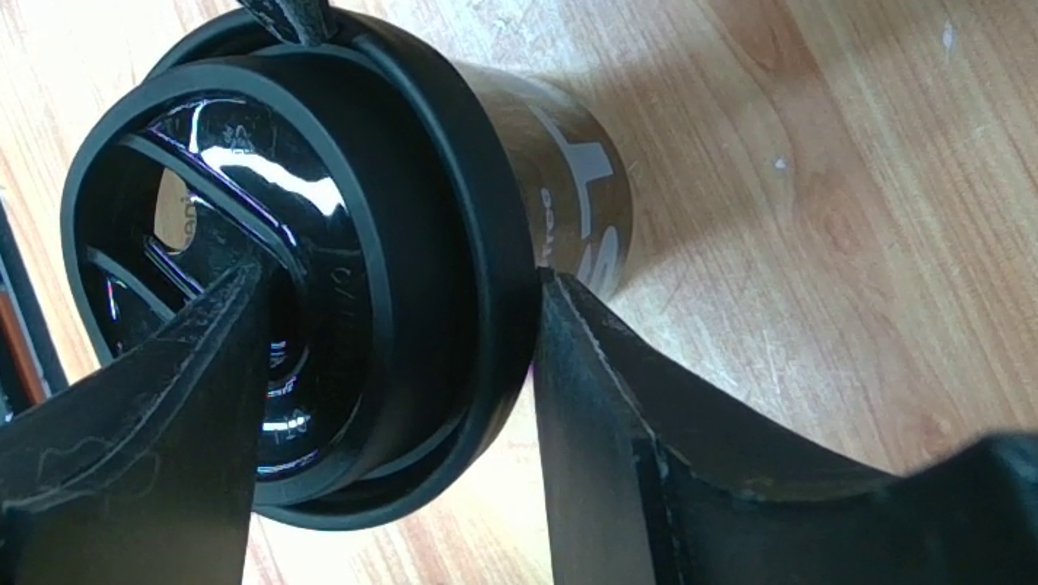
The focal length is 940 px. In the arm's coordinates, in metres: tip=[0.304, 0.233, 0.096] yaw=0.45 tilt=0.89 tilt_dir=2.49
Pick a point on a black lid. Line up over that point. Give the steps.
Black lid: pixel (301, 277)
Where the gripper would land: (395, 294)
Gap right in the picture ≈ -0.007 m
Gap up in the picture ≈ 0.004 m
Picture right, in the arm's axes = (cos(yaw), sin(yaw)) = (cos(0.45), sin(0.45)) = (0.900, 0.435)
Picture up, in the arm's axes = (-sin(yaw), cos(yaw)) = (-0.435, 0.900)
Move = gap right · picture right + gap up · picture up = -0.007 · (0.900, 0.435) + 0.004 · (-0.435, 0.900) = (-0.008, 0.001) m
Goal = tip + move = (0.304, 0.233) + (-0.008, 0.001) = (0.296, 0.234) m
Length of the move = √((-0.008)² + 0.001²) = 0.008 m
Lined up before the move (within 0.02 m)? 0.008 < 0.02, so yes
